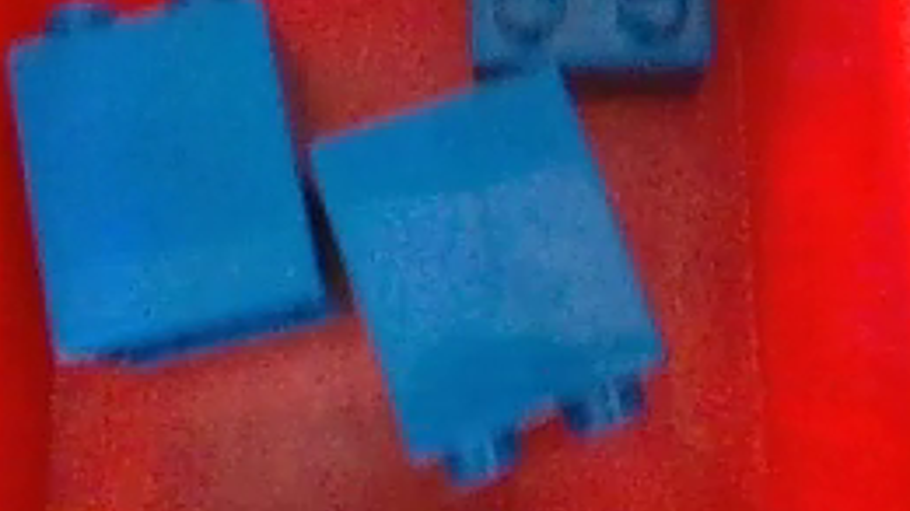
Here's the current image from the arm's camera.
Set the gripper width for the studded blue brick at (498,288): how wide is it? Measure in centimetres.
3.0 centimetres
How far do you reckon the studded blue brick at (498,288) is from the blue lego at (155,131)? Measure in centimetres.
4.5 centimetres
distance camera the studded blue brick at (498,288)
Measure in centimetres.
15.8 centimetres
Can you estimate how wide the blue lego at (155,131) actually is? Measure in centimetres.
3.2 centimetres
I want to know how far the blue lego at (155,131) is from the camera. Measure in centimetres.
16.4 centimetres
